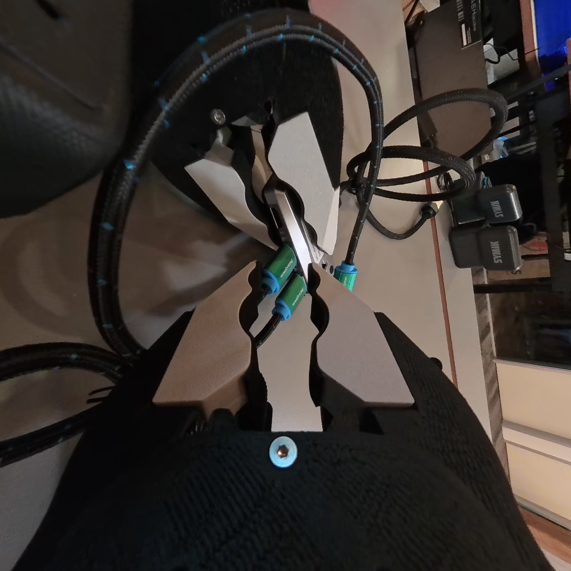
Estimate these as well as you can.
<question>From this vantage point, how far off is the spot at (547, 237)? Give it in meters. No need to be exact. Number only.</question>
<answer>1.16</answer>
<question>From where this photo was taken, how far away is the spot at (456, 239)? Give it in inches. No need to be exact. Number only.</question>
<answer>16</answer>
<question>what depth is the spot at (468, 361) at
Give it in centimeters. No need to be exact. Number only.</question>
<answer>47</answer>
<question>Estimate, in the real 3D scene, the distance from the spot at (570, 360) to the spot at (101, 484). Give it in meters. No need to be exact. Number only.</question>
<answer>4.42</answer>
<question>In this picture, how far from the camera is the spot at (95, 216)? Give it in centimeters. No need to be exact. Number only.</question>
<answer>6</answer>
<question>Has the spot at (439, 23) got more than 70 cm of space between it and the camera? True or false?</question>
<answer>False.</answer>
